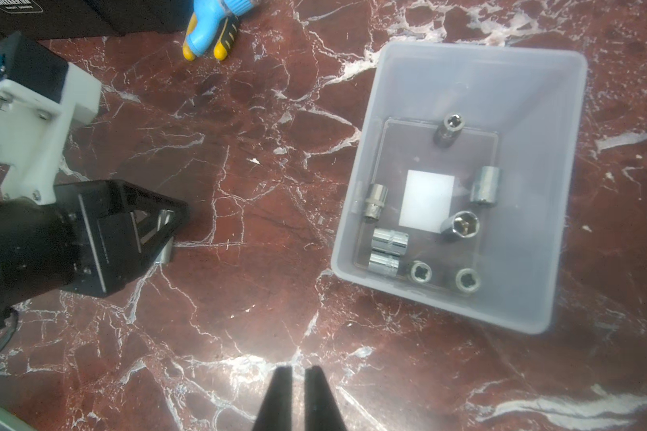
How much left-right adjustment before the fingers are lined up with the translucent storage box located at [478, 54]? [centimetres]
Right: 10.8 cm
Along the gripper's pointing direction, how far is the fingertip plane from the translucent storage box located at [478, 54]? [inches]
Approx. 4.9 in
